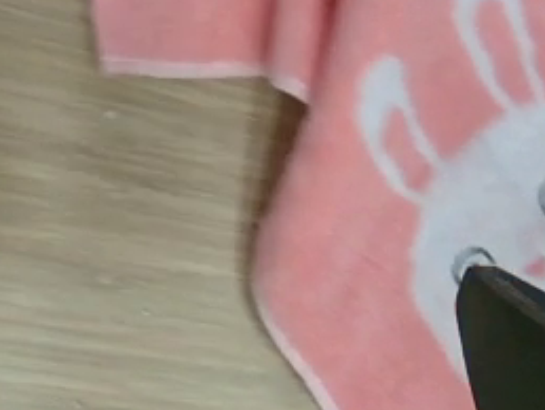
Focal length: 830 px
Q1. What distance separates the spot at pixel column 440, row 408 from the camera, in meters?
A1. 0.37

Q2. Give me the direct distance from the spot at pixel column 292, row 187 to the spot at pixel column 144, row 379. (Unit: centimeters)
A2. 9

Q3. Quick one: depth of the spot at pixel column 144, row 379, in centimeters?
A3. 32

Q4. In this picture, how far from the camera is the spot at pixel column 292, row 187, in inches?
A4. 13

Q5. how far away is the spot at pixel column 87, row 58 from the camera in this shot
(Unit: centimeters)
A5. 30

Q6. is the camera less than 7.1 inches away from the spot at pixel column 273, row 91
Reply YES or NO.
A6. NO.

